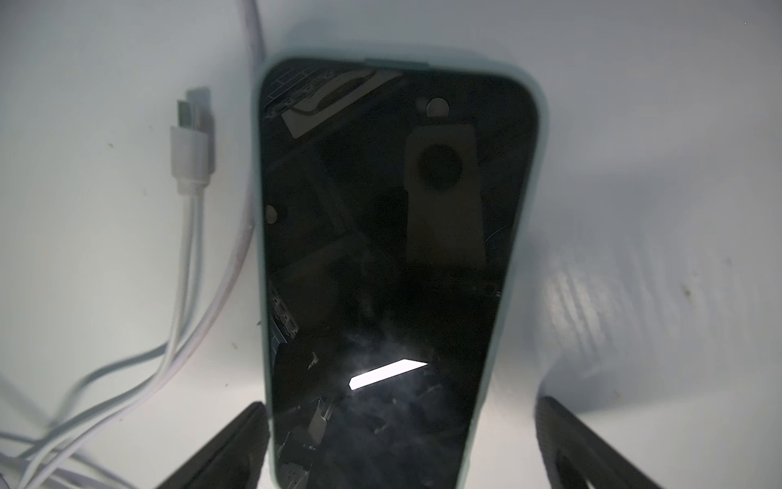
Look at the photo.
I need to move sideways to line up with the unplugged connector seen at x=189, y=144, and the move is 6.6 cm to the left.
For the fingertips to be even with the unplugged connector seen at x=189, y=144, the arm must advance 2.8 cm.
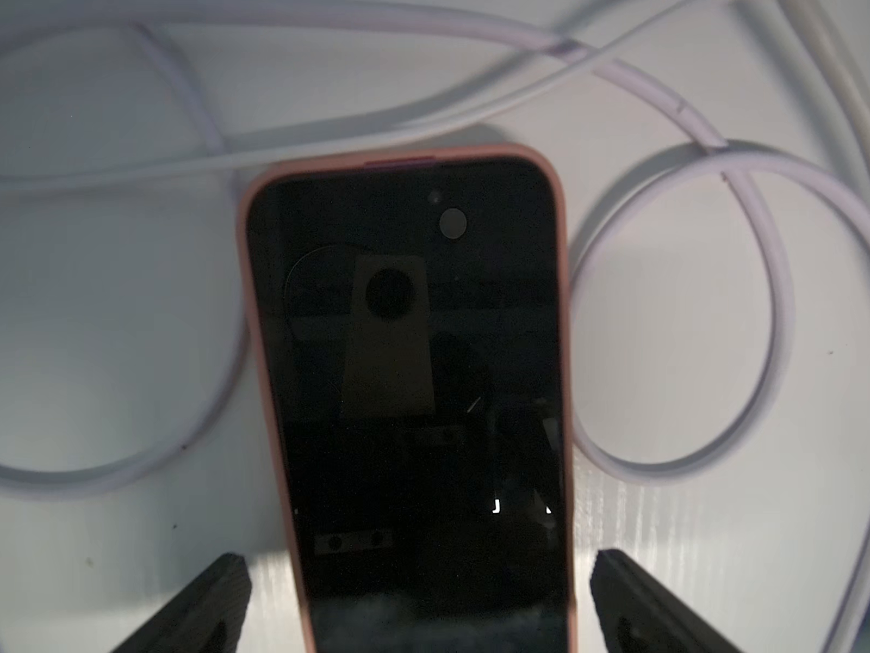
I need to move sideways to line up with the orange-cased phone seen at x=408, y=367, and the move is 0.4 cm to the left.
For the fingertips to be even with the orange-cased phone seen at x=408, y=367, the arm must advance 1.0 cm.
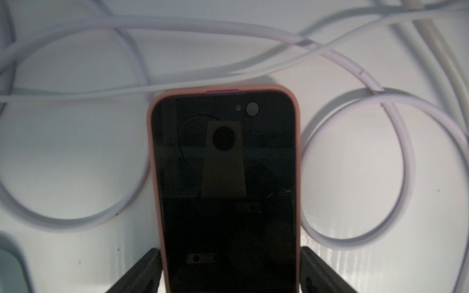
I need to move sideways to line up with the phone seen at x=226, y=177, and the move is 0.2 cm to the left.
